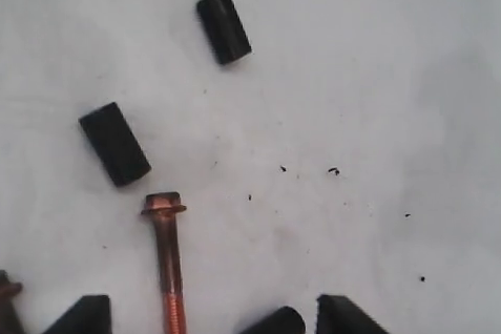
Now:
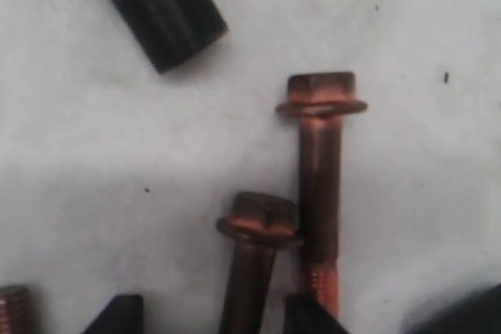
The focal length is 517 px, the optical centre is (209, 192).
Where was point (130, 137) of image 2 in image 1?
[98, 219]
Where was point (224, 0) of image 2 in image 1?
[146, 154]
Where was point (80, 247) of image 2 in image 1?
[69, 277]
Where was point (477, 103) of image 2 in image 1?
[265, 210]
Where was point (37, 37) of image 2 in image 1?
[56, 167]
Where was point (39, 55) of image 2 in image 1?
[56, 176]
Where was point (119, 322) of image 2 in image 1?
on the gripper
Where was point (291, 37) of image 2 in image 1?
[177, 173]
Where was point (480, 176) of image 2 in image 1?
[269, 248]
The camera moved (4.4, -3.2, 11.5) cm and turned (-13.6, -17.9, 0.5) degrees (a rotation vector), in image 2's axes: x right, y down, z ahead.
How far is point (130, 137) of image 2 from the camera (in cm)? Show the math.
Same point in image 1: (98, 219)
Lens distortion: small
Without the rotation = (98, 219) rotated by (13.6, 17.9, -0.5) degrees = (261, 95)
Shift in x = 261 − 130 = 131 px
Pixels from centre = 261 − 209 = 52 px
Depth = (focal length × move right − pixels from centre × move ahead) ÷ shift = (517 × 4.4 − 52 × 11.5) ÷ 131 = (2274.8 − 598) ÷ 131 = 1676.8 ÷ 131 = 12.8 cm
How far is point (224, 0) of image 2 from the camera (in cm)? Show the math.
Same point in image 1: (146, 154)
Lens distortion: small
Without the rotation = (146, 154) rotated by (13.6, 17.9, -0.5) degrees = (310, 24)
Shift in x = 310 − 224 = 86 px
Pixels from centre = 310 − 209 = 101 px
Depth = (focal length × move right − pixels from centre × move ahead) ÷ shift = (517 × 4.4 − 101 × 11.5) ÷ 86 = (2274.8 − 1161.5) ÷ 86 = 1113.3 ÷ 86 = 12.9 cm
